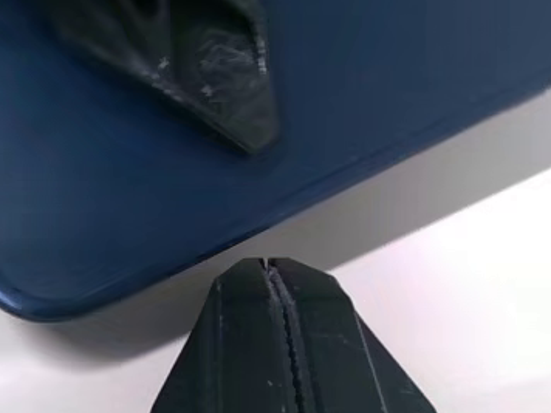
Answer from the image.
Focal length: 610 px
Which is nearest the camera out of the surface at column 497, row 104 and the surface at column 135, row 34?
the surface at column 135, row 34
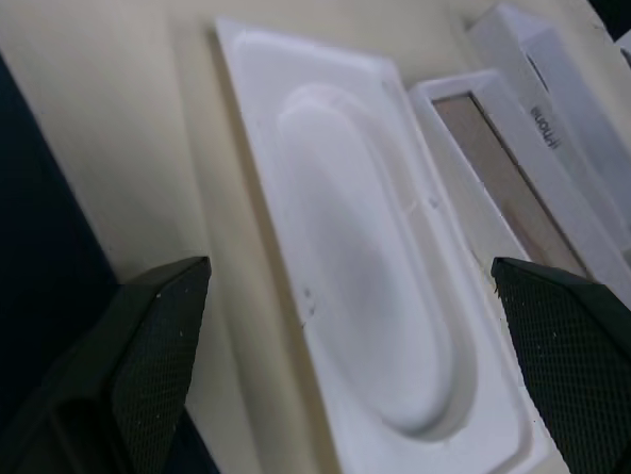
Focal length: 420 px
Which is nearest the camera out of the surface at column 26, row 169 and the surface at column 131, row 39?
the surface at column 26, row 169
